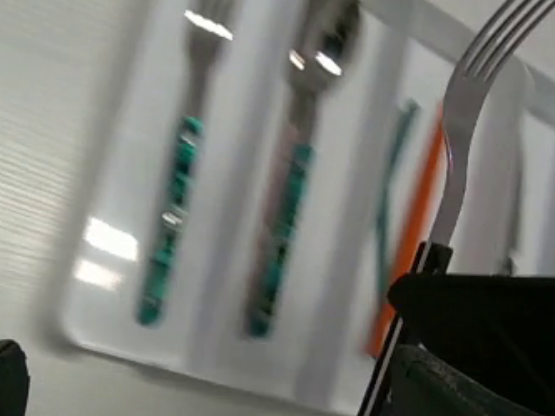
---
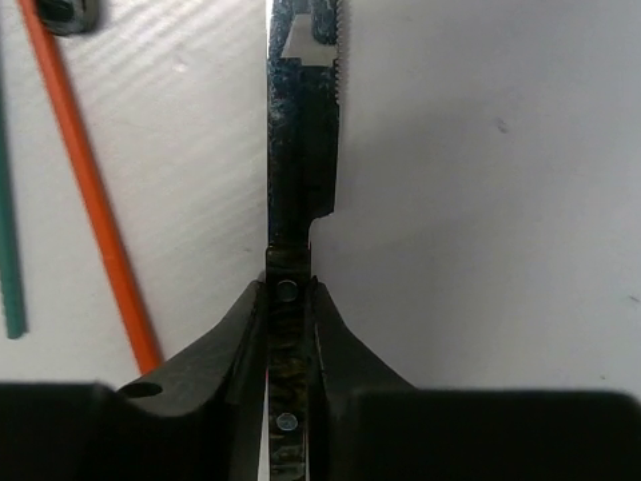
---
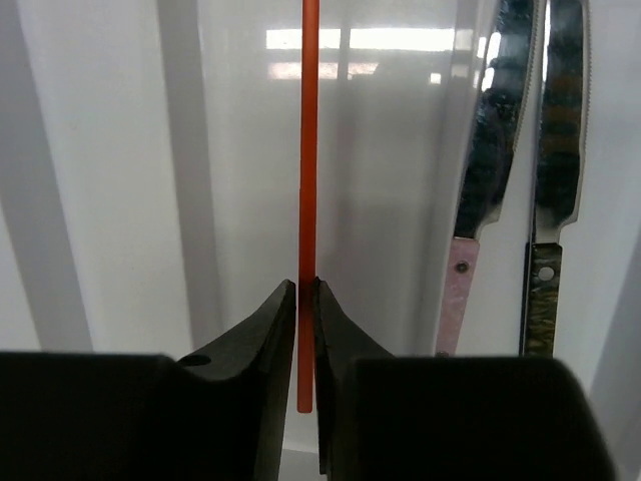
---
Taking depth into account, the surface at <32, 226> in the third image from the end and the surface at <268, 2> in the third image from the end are 20 cm apart.
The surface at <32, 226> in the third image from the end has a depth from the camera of 33 cm.
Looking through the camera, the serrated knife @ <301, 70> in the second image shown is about 12 cm away.
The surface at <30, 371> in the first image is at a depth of 31 cm.
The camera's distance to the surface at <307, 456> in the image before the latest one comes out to 15 cm.
